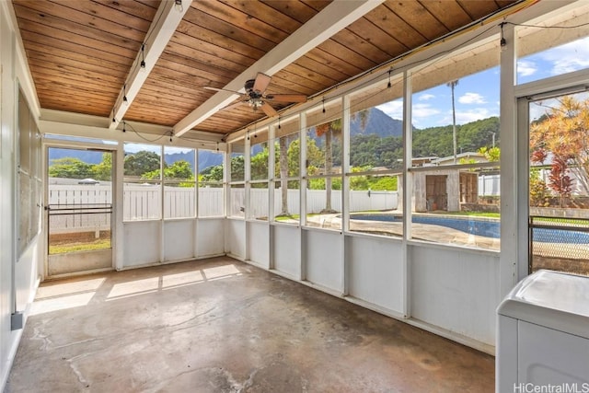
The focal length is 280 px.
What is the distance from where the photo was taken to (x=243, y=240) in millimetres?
6074

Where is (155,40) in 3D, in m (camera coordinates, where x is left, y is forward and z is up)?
(1.19, 2.42, 1.33)

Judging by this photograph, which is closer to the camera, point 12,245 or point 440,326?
point 12,245

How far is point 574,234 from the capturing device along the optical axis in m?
2.15

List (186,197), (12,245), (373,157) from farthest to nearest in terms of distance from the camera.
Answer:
(186,197) → (373,157) → (12,245)

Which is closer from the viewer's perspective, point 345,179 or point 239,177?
point 345,179

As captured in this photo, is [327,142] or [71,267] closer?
[327,142]

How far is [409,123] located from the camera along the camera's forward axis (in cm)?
312

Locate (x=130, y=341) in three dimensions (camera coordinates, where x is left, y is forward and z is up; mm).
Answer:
(1577, 2730, -1396)

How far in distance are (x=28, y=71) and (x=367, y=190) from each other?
4295mm

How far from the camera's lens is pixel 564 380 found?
0.99 meters

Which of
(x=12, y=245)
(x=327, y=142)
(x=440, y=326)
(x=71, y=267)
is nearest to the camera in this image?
(x=12, y=245)

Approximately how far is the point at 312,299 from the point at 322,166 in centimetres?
193

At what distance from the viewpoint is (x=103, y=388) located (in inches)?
81.4

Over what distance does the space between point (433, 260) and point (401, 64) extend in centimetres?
212

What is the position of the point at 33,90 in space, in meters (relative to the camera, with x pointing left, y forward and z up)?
(3.52, 3.84, 1.43)

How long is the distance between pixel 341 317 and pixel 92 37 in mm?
3813

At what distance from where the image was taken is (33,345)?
105 inches

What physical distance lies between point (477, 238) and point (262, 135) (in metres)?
4.07

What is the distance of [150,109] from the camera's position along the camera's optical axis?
15.8 feet

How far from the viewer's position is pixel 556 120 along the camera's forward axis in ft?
7.27

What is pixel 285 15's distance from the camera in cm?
234

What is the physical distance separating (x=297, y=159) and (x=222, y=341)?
2.95 m
